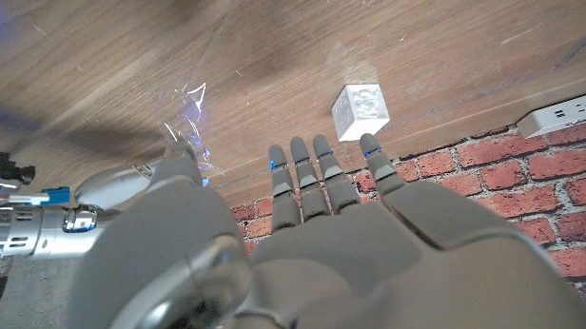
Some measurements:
Is pixel (454, 42) located more distant from the camera compared to pixel (69, 236)? yes
Is pixel (529, 212) located more distant from the camera compared to pixel (78, 64)? yes
Is pixel (121, 189) located more distant from the camera compared to pixel (525, 27)? no
what depth is pixel (511, 213) at
(Unit: cm) 54.5 cm
How much distance lies between pixel (529, 212) and pixel (454, 42), point to point (cm)? 54.7 cm
Q: distance between pixel (511, 213) and pixel (78, 64) (cm)? 85.7 cm
how far away is pixel (69, 236) from pixel (121, 189)
(Unit: cm) 5.8 cm
